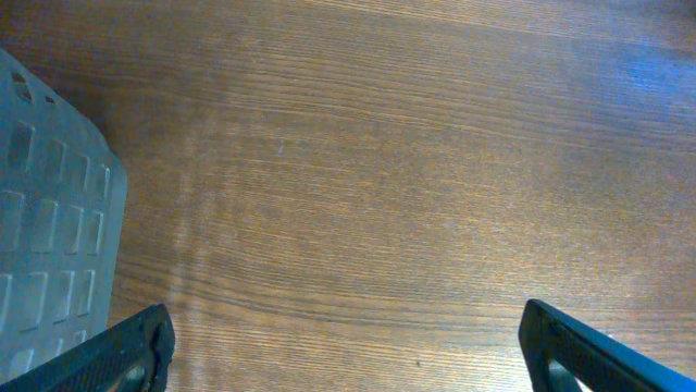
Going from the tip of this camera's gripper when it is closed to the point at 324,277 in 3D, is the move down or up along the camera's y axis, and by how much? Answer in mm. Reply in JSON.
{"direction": "down", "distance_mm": 29}

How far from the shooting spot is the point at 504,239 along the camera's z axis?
0.29 metres

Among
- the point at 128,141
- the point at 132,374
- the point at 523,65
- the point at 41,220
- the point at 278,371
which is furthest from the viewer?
the point at 523,65

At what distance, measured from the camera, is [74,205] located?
0.21 m

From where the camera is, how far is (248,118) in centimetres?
30.0

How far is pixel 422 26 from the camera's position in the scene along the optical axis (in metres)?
0.32

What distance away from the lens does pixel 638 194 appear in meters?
0.30

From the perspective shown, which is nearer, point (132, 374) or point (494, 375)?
point (132, 374)

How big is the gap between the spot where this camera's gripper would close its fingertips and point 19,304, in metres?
0.18

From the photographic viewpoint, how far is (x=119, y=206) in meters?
0.27

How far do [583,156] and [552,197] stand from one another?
0.05 metres

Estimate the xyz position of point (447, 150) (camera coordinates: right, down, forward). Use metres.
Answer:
(0.084, -0.039, 0.302)

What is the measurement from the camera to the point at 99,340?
71mm

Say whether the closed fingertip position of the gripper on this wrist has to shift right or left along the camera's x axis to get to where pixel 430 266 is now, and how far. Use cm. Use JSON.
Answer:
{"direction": "right", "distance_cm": 6.6}

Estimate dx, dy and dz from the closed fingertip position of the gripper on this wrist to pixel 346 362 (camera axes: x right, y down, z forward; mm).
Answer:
(-1, 91, 170)

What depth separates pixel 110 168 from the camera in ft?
0.84

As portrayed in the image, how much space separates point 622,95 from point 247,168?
1.123 feet

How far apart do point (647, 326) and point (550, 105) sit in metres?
0.20

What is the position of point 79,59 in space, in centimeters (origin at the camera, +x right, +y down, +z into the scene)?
(-23.4, -11.9, 30.3)

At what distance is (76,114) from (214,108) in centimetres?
9.8

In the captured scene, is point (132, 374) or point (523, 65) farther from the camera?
point (523, 65)

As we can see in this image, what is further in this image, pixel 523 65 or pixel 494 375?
pixel 523 65

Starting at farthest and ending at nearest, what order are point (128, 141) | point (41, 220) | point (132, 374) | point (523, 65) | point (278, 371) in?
point (523, 65), point (128, 141), point (278, 371), point (41, 220), point (132, 374)

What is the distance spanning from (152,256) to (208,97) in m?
0.14

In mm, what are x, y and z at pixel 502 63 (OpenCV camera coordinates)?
(140, -121, 320)

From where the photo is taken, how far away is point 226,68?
0.31m

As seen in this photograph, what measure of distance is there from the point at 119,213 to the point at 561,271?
0.35 metres
